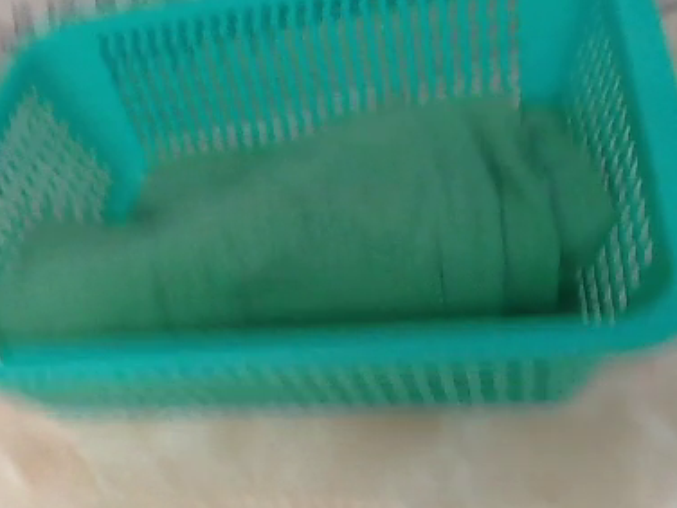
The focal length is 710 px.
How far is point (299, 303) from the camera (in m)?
0.30
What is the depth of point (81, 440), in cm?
38.7
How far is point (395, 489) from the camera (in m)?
0.33
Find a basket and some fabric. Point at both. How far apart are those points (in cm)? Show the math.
Basket: at (528, 13), depth ≈ 39.4 cm
Fabric: at (452, 209), depth ≈ 28.8 cm
Offset in the image plane ≈ 14.5 cm
Depth offset = 39.4 - 28.8 = 10.6 cm
Total distance = √(offset in the image plane² + depth offset²) = √(14.5² + 10.6²) = 18.0 cm
